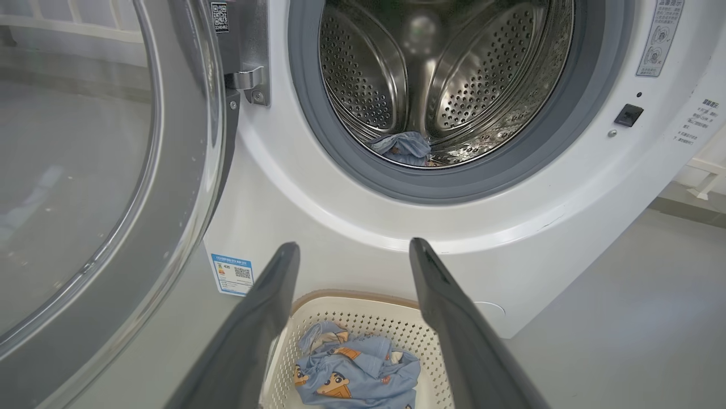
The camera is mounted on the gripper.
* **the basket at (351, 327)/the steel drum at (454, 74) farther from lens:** The steel drum
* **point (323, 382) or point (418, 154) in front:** Point (323, 382)
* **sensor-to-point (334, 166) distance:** 36.3 centimeters
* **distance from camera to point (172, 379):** 43.2 centimeters
